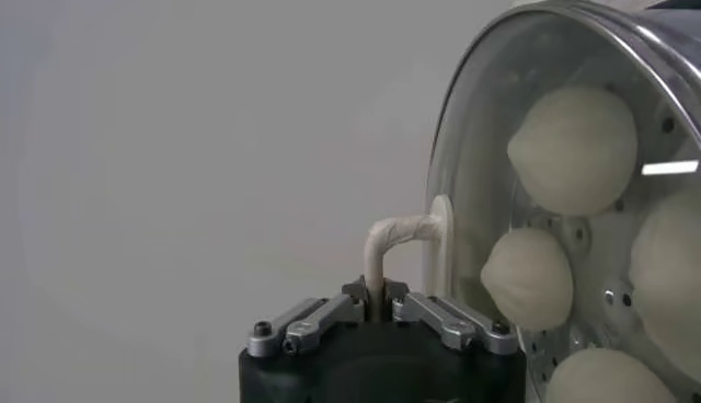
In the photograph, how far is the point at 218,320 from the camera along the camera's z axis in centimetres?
51.5

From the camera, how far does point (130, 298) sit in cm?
50.4

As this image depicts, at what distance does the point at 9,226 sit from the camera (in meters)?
0.489

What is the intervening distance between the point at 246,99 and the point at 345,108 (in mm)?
137

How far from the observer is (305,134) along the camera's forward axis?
1.653ft

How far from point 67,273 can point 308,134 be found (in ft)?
1.270

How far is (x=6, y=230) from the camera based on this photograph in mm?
489

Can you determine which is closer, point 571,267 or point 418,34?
point 571,267

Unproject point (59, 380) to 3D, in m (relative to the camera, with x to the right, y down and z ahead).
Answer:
(-0.414, 0.251, 0.504)

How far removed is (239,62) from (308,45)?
98 millimetres

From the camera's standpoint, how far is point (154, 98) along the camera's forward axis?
488mm

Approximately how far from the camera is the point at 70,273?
1.628ft

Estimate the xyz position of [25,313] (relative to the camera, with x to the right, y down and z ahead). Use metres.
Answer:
(-0.454, 0.154, 0.496)

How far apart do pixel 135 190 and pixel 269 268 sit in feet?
0.705

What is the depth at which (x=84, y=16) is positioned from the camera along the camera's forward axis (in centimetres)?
47.5

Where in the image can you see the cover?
(460, 220)

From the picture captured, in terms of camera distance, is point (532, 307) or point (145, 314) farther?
point (145, 314)
